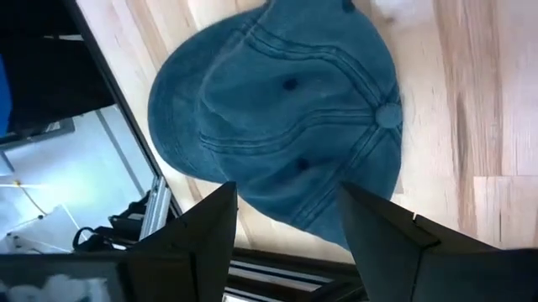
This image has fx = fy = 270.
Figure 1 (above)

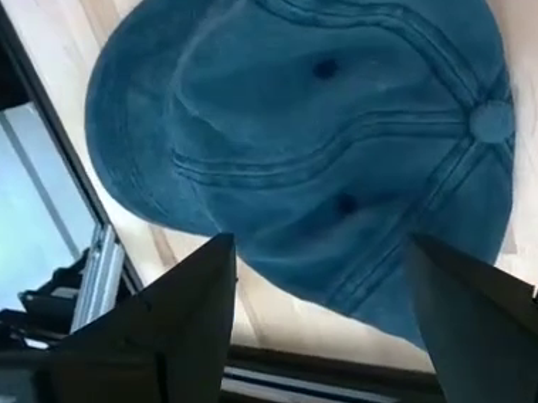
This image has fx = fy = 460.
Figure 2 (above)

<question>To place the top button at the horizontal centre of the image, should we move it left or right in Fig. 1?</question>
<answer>Left</answer>
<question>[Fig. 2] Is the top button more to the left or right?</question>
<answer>Right</answer>
